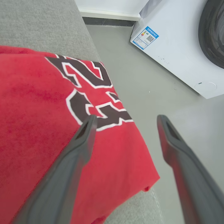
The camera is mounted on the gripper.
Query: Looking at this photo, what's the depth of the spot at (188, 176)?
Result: roughly 6.4 cm
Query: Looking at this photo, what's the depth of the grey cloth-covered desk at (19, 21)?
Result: roughly 16.4 cm
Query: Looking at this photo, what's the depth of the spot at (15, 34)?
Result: roughly 15.7 cm
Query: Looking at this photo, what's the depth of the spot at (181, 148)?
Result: roughly 7.5 cm
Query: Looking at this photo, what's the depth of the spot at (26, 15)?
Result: roughly 17.1 cm
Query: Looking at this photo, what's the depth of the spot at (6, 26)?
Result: roughly 15.5 cm
